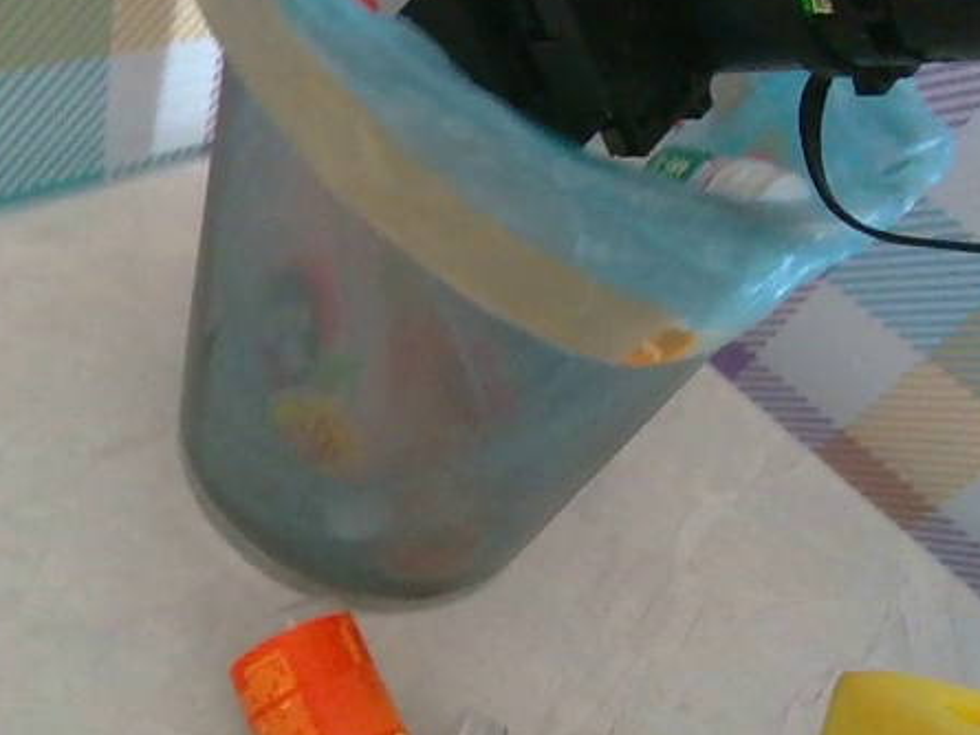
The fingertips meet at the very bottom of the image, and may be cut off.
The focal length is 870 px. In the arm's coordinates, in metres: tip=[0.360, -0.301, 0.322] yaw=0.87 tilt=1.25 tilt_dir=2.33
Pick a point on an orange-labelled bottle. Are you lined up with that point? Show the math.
Orange-labelled bottle: at (324, 720)
Going straight down, the gripper lands: below the image
Gap right in the image ≈ 0.047 m
Gap up in the image ≈ 0.105 m
Image right, in the arm's axes = (cos(yaw), sin(yaw)) = (cos(0.87), sin(0.87)) = (0.645, 0.764)
Image up, in the arm's axes = (-sin(yaw), cos(yaw)) = (-0.764, 0.645)
Move = gap right * image right + gap up * image up = 0.047 * (0.645, 0.764) + 0.105 * (-0.764, 0.645) = (-0.050, 0.104) m
Target = tip + move = (0.360, -0.301) + (-0.050, 0.104) = (0.310, -0.197) m
Distance to move = sqrt((-0.050)^2 + 0.104^2) = 0.115 m
Lined up (within 0.02 m)? 0.115 >= 0.02, so no
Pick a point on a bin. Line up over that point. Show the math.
Bin: at (404, 412)
Going straight down, the gripper lands: below the image
Gap right in the image ≈ 0.046 m
Gap up in the image ≈ 0.176 m
Image right, in the arm's axes = (cos(yaw), sin(yaw)) = (cos(0.87), sin(0.87)) = (0.645, 0.764)
Image up, in the arm's axes = (-sin(yaw), cos(yaw)) = (-0.764, 0.645)
Move = gap right * image right + gap up * image up = 0.046 * (0.645, 0.764) + 0.176 * (-0.764, 0.645) = (-0.105, 0.149) m
Target = tip + move = (0.360, -0.301) + (-0.105, 0.149) = (0.255, -0.152) m
Distance to move = sqrt((-0.105)^2 + 0.149^2) = 0.182 m
Lined up to begin with (within 0.02 m)? 0.182 >= 0.02, so no
